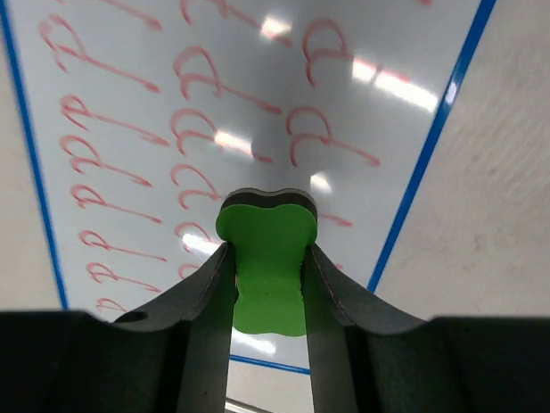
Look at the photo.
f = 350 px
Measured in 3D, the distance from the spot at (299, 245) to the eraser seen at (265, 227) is 1.7 cm.
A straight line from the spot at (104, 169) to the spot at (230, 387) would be 20.0 cm long.
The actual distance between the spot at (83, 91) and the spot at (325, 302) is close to 16.2 cm.
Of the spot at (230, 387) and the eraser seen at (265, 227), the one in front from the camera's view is the eraser seen at (265, 227).
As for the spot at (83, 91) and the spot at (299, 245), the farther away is the spot at (83, 91).
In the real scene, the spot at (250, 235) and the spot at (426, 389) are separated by 11.1 cm, point to point.
